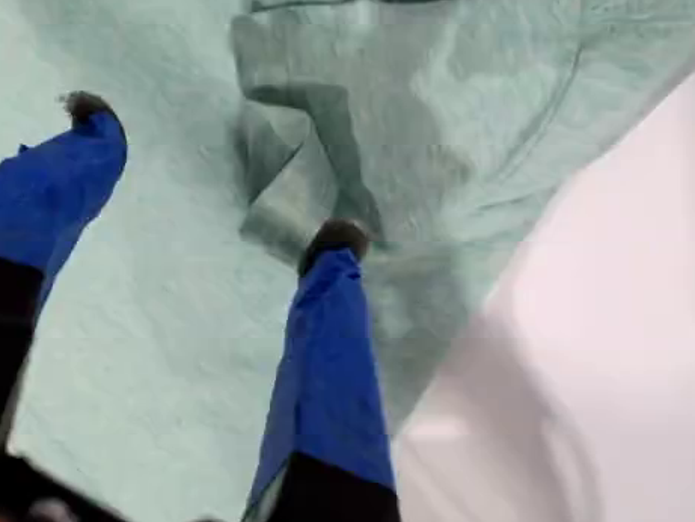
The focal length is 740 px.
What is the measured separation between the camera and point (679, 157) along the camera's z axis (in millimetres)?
196

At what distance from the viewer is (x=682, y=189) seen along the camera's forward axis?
198 mm

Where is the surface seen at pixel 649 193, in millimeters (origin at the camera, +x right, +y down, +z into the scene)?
(79, -17, 201)

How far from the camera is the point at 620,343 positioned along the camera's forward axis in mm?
219

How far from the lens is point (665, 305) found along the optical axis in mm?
211

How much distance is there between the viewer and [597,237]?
21.0 centimetres

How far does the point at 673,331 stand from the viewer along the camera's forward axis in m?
0.212

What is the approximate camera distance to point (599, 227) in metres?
0.208

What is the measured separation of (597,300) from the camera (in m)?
0.217

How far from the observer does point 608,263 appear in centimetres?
21.1
